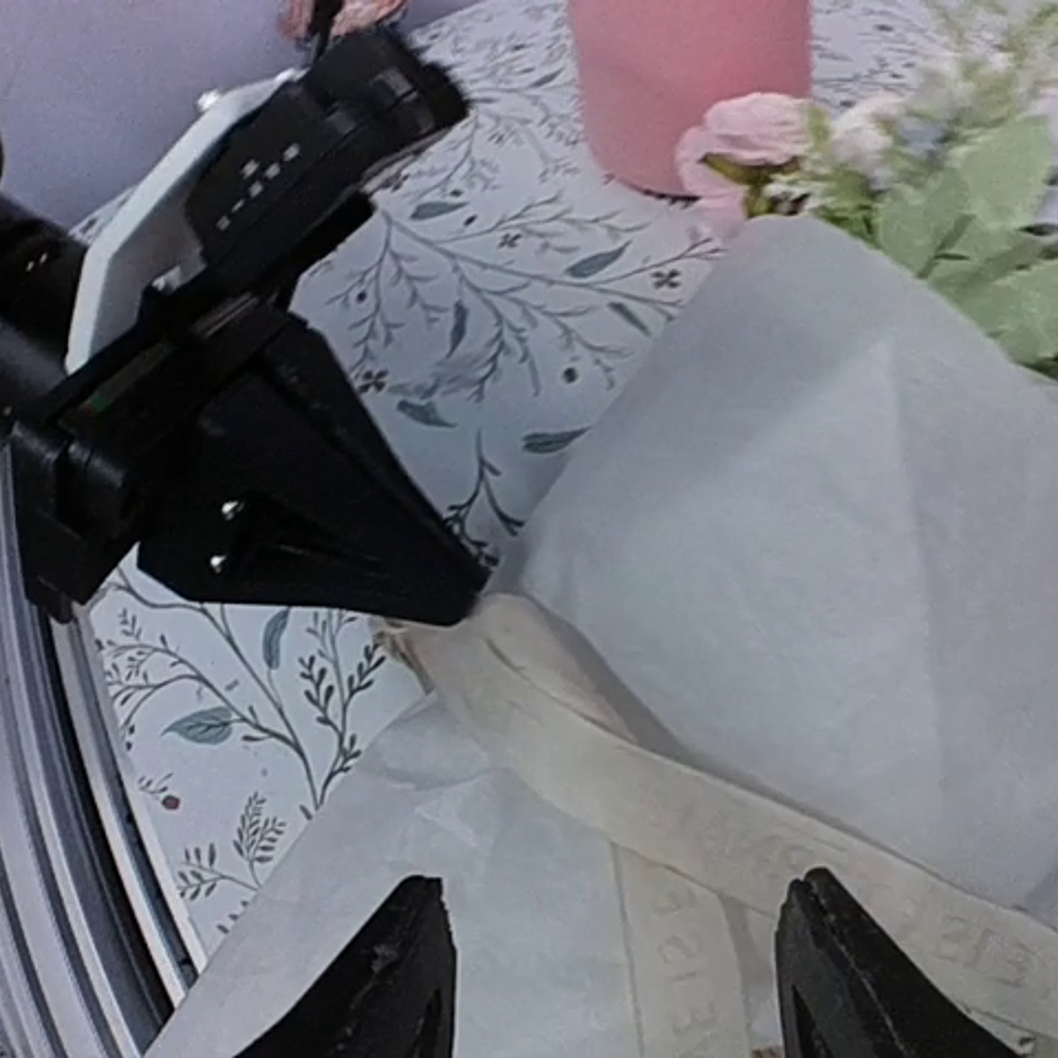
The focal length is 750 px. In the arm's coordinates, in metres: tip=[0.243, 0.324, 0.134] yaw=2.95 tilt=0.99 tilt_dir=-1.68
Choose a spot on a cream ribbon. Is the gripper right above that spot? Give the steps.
Cream ribbon: at (697, 838)
Spot straight below the gripper: (654, 916)
Gap right in the image ≈ 0.011 m
Gap up in the image ≈ 0.017 m
Image right, in the arm's axes = (cos(yaw), sin(yaw)) = (cos(2.95), sin(2.95)) = (-0.982, 0.190)
Image up, in the arm's axes = (-sin(yaw), cos(yaw)) = (-0.190, -0.982)
Move = gap right · image right + gap up · image up = 0.011 · (-0.982, 0.190) + 0.017 · (-0.190, -0.982) = (-0.014, -0.015) m
New position = tip + move = (0.243, 0.324) + (-0.014, -0.015) = (0.229, 0.309) m
Distance to move = √((-0.014)² + (-0.015)²) = 0.021 m
Lined up (within 0.02 m)? 0.021 ≥ 0.02, so no
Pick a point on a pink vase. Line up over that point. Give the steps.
Pink vase: at (657, 60)
Spot straight below the gripper: (654, 916)
Gap right in the image ≈ 0.022 m
Gap up in the image ≈ 0.316 m
Image right, in the arm's axes = (cos(yaw), sin(yaw)) = (cos(2.95), sin(2.95)) = (-0.982, 0.190)
Image up, in the arm's axes = (-sin(yaw), cos(yaw)) = (-0.190, -0.982)
Move = gap right · image right + gap up · image up = 0.022 · (-0.982, 0.190) + 0.316 · (-0.190, -0.982) = (-0.082, -0.306) m
New position = tip + move = (0.243, 0.324) + (-0.082, -0.306) = (0.161, 0.018) m
Distance to move = √((-0.082)² + (-0.306)²) = 0.317 m
Lined up before the move (within 0.02 m)? 0.317 ≥ 0.02, so no
